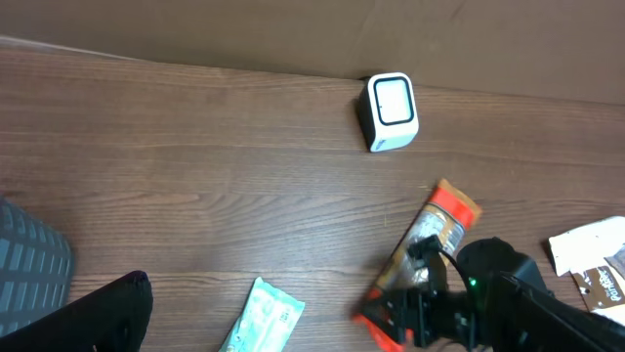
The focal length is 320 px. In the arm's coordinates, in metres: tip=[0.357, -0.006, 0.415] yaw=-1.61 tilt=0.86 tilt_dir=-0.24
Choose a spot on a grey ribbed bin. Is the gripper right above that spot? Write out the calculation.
Grey ribbed bin: pixel (35, 252)
Going straight down, the gripper lands at: (251, 299)
Offset right in the image ≈ -0.241 m
Offset up in the image ≈ 0.044 m
Image right, in the arm's axes = (cos(yaw), sin(yaw)) = (cos(-1.61), sin(-1.61)) = (-0.039, -0.999)
Image up, in the arm's axes = (-sin(yaw), cos(yaw)) = (0.999, -0.039)
Move = offset right * image right + offset up * image up = -0.241 * (-0.039, -0.999) + 0.044 * (0.999, -0.039) = (0.053, 0.239) m
Goal = tip + move = (0.357, -0.006) + (0.053, 0.239) = (0.410, 0.233) m
Distance to move = sqrt(0.053^2 + 0.239^2) = 0.245 m
Lined up (within 0.02 m)? 0.245 >= 0.02, so no
